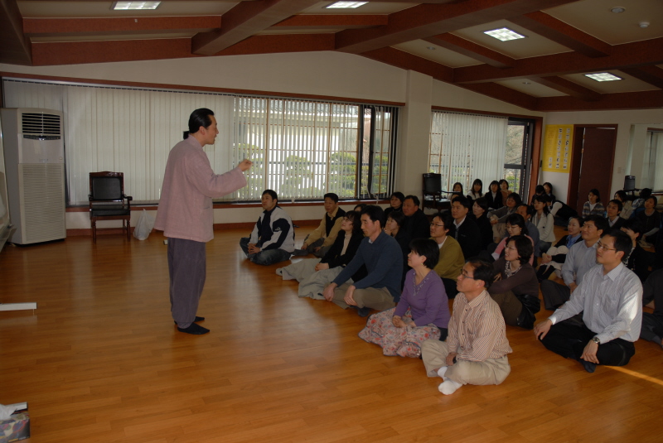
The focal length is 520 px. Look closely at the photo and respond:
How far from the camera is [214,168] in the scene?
863cm

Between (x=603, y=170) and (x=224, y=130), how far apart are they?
8130 millimetres

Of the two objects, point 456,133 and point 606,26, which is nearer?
point 606,26

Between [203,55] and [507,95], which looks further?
[507,95]

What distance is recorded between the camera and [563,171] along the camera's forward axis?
38.7 ft

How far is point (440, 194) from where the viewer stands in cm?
1038

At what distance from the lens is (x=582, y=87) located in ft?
34.5

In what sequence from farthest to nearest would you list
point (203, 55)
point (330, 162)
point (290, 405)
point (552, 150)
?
1. point (552, 150)
2. point (330, 162)
3. point (203, 55)
4. point (290, 405)

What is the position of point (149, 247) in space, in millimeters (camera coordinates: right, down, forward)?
(-2489, 351, 7148)

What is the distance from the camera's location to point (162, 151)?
8.17 metres

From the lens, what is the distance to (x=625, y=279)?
3.43m

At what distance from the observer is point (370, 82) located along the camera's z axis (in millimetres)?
9578

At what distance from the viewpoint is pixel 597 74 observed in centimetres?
962

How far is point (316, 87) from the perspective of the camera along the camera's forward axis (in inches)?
356

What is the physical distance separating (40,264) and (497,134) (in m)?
9.41

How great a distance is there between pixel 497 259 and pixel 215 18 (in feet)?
14.7

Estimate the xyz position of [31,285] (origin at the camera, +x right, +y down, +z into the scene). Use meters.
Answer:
(-2.90, 0.62, 5.05)

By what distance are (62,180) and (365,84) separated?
5270 millimetres

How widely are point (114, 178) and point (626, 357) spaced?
6.78m

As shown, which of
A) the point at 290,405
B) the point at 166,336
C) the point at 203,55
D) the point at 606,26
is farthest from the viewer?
the point at 203,55

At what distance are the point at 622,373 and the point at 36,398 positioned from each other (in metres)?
3.63

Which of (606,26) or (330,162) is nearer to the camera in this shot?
(606,26)

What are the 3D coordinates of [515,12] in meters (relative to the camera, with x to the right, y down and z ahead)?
(1.98, -2.26, 5.64)
